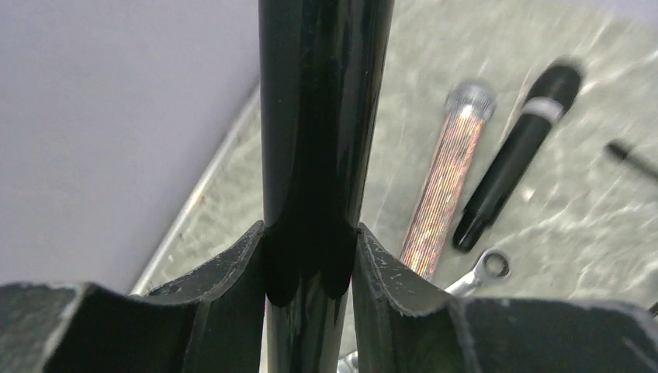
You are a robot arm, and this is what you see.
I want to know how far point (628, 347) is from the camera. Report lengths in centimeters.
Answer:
roughly 3 cm
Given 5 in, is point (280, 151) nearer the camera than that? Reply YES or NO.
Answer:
YES
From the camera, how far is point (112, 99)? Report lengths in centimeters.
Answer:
roughly 28 cm
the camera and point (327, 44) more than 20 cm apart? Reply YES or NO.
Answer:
NO
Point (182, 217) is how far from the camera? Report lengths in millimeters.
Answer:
roughly 394 mm
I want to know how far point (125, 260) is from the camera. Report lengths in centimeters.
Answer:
roughly 37 cm
